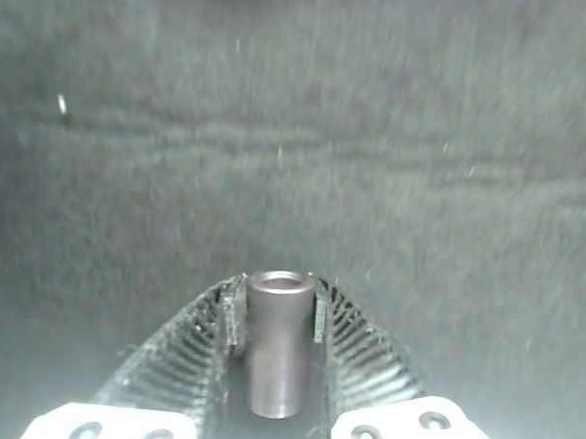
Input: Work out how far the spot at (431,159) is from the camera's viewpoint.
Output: It's roughly 146 mm from the lens.
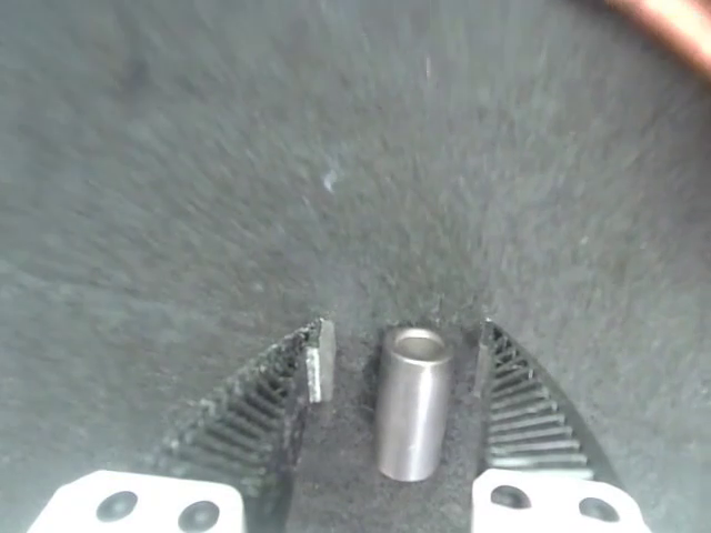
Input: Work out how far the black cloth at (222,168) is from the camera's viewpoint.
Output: It's roughly 125 mm from the lens.
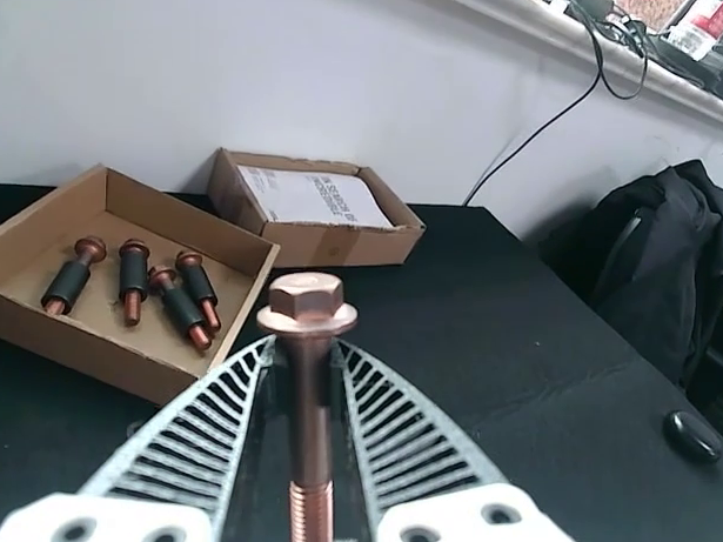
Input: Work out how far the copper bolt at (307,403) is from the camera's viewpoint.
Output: It's roughly 131 mm from the lens.
